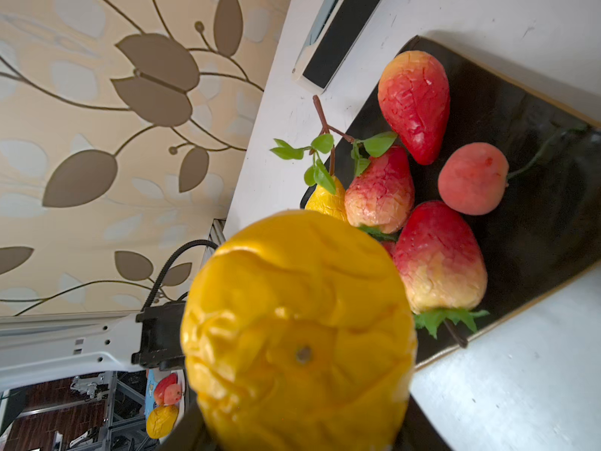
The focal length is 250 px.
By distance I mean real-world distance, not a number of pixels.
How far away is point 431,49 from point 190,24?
18.65 inches

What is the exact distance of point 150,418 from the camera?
0.657 meters

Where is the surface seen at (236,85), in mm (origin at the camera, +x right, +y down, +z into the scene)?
(-143, -291, 556)

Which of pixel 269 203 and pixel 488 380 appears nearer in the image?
pixel 488 380

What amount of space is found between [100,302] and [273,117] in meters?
0.602

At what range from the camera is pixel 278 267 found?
0.062 metres

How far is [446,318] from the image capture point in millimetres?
142

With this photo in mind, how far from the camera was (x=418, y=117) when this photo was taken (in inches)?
6.68

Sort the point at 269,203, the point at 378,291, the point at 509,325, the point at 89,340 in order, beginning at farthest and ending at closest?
the point at 269,203 > the point at 89,340 > the point at 509,325 > the point at 378,291

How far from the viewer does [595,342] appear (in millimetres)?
127

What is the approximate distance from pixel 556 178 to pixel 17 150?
0.710m

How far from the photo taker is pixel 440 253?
144 mm

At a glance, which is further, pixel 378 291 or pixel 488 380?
pixel 488 380

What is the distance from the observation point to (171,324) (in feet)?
1.142

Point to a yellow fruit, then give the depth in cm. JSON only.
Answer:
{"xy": [298, 332], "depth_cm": 5.9}

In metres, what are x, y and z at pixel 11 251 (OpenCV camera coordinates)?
(-0.568, 0.048, 0.508)

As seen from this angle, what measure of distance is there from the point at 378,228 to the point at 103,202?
23.34 inches

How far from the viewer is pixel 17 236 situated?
0.501 meters
